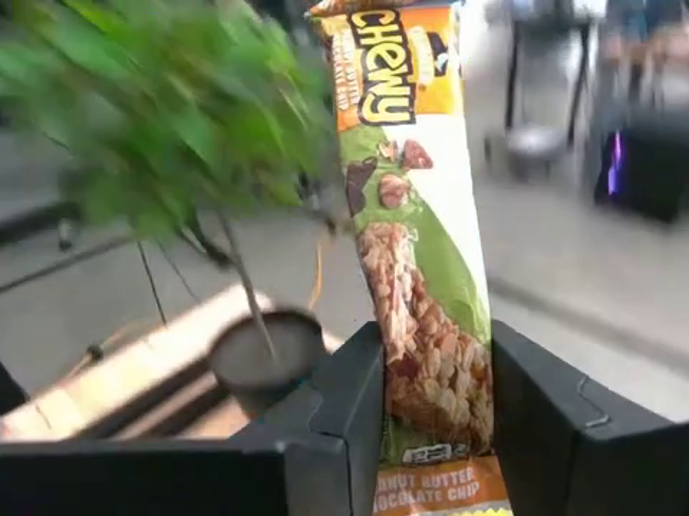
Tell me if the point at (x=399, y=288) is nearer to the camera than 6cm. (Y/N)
N

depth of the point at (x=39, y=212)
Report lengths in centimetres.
77.6cm

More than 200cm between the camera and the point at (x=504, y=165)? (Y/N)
Y

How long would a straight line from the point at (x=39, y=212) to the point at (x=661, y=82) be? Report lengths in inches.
120.4in

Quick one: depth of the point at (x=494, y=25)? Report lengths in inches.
126.6in

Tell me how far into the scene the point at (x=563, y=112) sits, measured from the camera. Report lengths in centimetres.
317.5cm

